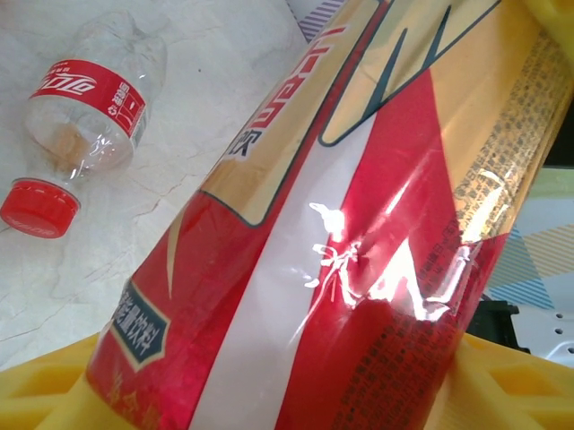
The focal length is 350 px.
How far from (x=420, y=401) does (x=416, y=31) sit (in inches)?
2.69

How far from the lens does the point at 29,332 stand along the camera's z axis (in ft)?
0.603

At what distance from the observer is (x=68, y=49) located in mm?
255

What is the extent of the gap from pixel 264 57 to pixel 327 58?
442mm

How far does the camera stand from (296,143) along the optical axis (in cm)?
6.1

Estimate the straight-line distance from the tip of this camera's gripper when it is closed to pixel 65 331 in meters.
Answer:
0.163

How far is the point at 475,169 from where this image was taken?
0.066 meters

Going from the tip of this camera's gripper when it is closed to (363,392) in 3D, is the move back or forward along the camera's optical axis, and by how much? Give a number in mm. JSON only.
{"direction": "back", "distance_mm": 36}

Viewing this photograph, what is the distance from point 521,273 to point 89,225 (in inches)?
27.70

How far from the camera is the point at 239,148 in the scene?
6.7 cm

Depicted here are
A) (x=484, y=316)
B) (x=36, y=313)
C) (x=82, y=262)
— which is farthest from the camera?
(x=484, y=316)

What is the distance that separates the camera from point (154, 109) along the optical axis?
29.8 cm

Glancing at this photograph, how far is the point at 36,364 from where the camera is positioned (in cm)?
7.1

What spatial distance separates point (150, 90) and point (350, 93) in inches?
10.85

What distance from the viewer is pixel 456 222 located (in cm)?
6.5

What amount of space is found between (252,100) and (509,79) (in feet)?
1.215

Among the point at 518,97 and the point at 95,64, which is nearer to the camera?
the point at 518,97

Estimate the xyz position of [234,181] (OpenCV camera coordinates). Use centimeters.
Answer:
(-0.8, -0.6, 6.3)

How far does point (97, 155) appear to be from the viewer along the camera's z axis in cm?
19.7

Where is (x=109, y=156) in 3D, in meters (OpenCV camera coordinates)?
(-0.101, -0.035, 0.205)

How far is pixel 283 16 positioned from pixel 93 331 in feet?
1.770

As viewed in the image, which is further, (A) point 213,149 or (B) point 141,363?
(A) point 213,149

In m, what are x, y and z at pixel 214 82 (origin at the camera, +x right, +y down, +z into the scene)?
(-0.071, -0.142, 0.373)

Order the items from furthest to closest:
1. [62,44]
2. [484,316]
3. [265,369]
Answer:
[484,316] > [62,44] > [265,369]

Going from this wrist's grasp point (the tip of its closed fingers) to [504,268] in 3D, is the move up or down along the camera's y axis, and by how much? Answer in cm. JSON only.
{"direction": "down", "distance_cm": 6.0}

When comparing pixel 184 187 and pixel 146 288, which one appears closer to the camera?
pixel 146 288

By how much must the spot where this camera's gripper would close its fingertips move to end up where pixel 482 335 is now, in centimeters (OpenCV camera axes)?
(19.9, 8.4, 25.6)
